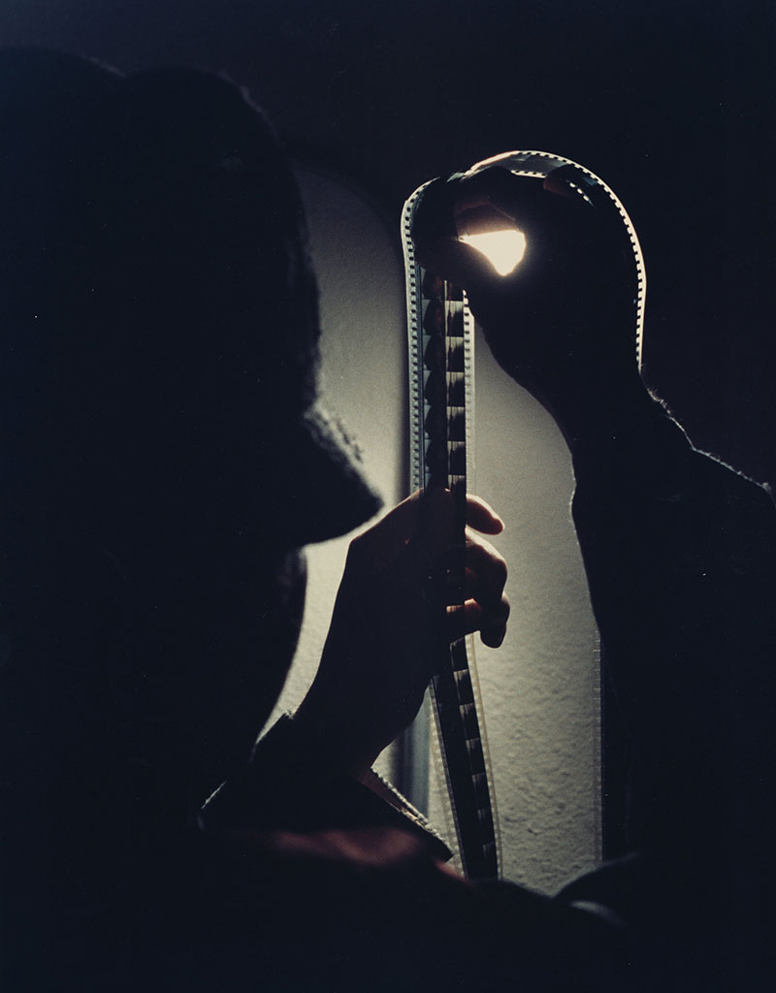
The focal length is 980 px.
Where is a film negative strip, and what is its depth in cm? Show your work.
Pixel: (451, 468)
Edges: (466, 871), (496, 156)
Span in the image = √((496 − 466)² + (871 − 156)²) = 716 px
Real span ≈ 38.0 cm
Depth = focal length × real span / span in the image = 980 × 38.0 / 716 = 52.0 cm
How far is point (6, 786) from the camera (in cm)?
48.9
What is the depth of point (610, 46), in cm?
53.7
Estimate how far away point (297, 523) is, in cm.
50.9
